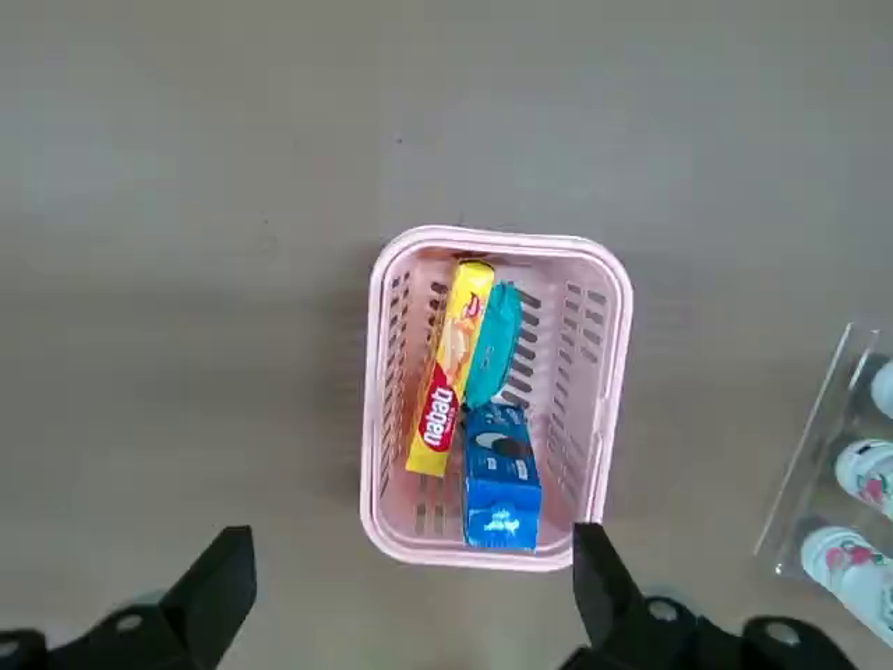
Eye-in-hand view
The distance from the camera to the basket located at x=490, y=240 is 15.7in.
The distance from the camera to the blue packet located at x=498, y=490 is 16.2in.
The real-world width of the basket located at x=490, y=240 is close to 7.9in.
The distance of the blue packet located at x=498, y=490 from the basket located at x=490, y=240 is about 7.4in.
